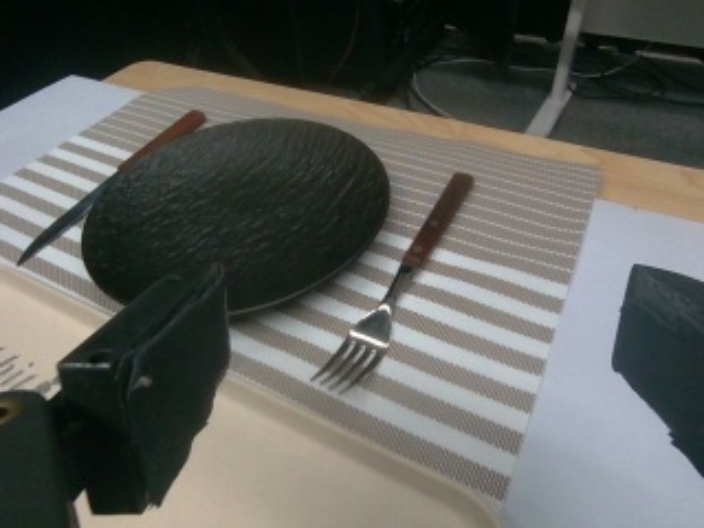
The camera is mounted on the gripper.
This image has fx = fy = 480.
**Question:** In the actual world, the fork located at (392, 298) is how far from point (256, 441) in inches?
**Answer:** The vector from the fork located at (392, 298) to point (256, 441) has a length of 4.3 inches.

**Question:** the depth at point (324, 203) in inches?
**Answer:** The depth of point (324, 203) is 13.4 inches.

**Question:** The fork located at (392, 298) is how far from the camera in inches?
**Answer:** From where the picture was taken, the fork located at (392, 298) is about 11.3 inches away.

